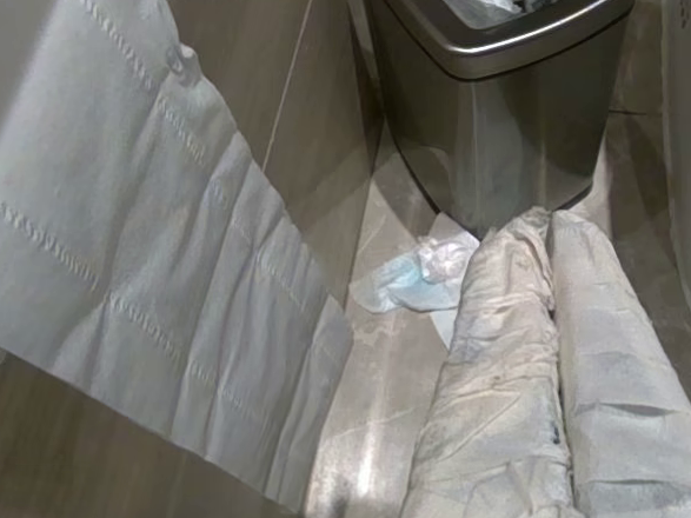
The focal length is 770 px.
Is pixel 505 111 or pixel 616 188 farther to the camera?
pixel 616 188

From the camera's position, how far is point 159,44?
0.22 metres

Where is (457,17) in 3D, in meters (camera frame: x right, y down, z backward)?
(0.086, -0.182, -0.575)

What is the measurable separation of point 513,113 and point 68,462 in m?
0.42

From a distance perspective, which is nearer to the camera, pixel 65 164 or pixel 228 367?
pixel 65 164

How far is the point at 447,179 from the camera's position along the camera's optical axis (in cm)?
72.8

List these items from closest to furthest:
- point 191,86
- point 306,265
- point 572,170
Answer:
point 191,86 → point 306,265 → point 572,170

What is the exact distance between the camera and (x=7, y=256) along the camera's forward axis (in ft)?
0.56

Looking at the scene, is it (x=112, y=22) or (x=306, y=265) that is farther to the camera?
(x=306, y=265)

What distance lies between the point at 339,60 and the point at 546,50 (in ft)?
0.73

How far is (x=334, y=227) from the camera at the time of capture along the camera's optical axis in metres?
0.75

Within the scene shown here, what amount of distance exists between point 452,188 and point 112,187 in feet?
1.83

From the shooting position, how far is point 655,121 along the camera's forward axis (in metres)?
0.85

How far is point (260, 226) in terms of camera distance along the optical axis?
296 mm

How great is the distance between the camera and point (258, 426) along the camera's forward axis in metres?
0.32

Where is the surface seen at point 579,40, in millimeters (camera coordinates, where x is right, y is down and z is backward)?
(178, -166, -564)

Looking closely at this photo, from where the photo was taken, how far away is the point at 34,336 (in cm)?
18.1

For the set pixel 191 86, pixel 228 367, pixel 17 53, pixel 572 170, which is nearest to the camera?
pixel 17 53

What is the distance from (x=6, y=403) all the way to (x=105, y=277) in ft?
0.49

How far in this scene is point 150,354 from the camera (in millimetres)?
230

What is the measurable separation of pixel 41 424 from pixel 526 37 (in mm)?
400

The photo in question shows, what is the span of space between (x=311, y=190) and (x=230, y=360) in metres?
0.39

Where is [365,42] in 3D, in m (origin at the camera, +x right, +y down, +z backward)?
(0.024, -0.218, -0.787)
